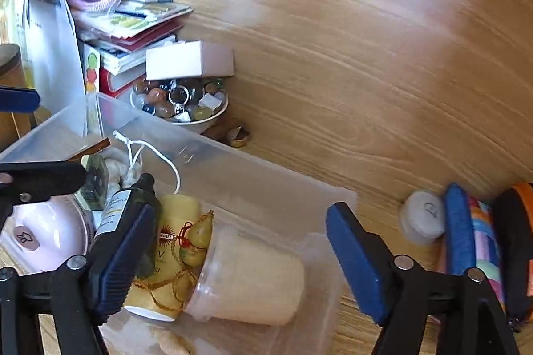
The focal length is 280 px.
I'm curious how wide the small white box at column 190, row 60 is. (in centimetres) 3.4
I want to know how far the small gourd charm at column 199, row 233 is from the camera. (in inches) 6.4
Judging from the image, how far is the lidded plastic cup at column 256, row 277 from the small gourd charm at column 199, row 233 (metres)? 0.045
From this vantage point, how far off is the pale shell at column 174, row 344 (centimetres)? 14.5
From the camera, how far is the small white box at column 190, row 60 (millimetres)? 251
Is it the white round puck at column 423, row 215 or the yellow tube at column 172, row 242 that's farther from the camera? white round puck
